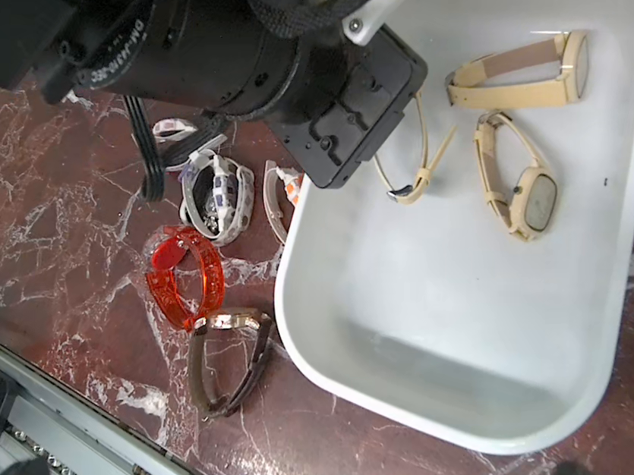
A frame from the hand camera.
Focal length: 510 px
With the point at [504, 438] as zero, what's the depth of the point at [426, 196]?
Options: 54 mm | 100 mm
100 mm
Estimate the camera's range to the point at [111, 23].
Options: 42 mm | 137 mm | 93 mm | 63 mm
137 mm
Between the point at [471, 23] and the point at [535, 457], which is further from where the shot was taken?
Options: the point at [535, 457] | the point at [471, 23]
the point at [471, 23]
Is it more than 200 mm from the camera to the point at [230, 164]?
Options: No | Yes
Yes
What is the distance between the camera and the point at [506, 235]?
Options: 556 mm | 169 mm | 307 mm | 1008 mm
307 mm
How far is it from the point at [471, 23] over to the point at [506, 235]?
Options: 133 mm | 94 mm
133 mm
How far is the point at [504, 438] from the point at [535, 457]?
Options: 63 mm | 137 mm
63 mm
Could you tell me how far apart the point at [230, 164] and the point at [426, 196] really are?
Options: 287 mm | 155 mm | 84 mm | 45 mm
155 mm
